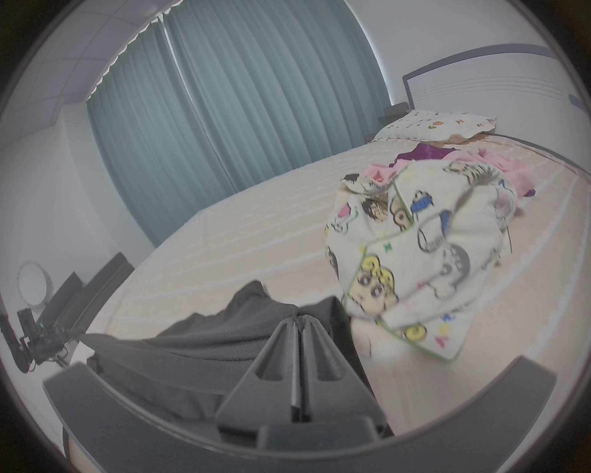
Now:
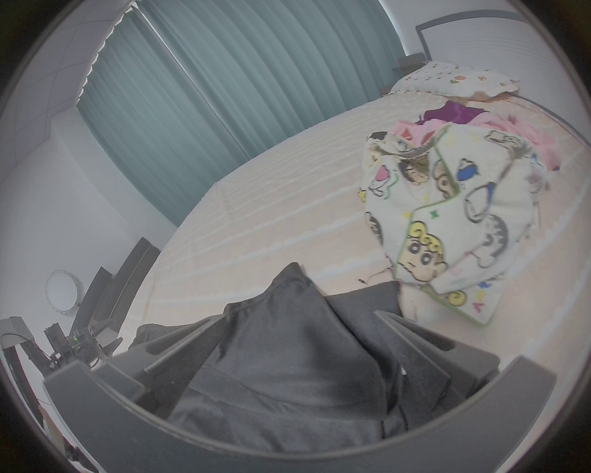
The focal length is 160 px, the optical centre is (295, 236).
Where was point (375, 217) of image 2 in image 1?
[332, 251]
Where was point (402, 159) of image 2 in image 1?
[366, 198]
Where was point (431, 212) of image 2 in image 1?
[385, 246]
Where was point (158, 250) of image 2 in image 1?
[132, 268]
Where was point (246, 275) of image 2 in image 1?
[209, 302]
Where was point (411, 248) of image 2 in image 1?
[361, 280]
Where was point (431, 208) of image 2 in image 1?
[385, 241]
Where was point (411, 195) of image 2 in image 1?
[370, 230]
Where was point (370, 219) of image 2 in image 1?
[329, 253]
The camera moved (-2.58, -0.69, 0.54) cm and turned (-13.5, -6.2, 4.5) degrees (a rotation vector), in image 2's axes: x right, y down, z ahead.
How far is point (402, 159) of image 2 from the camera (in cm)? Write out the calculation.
In image 1: (366, 198)
Lens distortion: too large to triangulate
Depth by eye: about 17.2 cm
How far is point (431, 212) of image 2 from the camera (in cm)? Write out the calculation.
In image 1: (385, 246)
Lens distortion: too large to triangulate
Depth by eye: about 10.7 cm
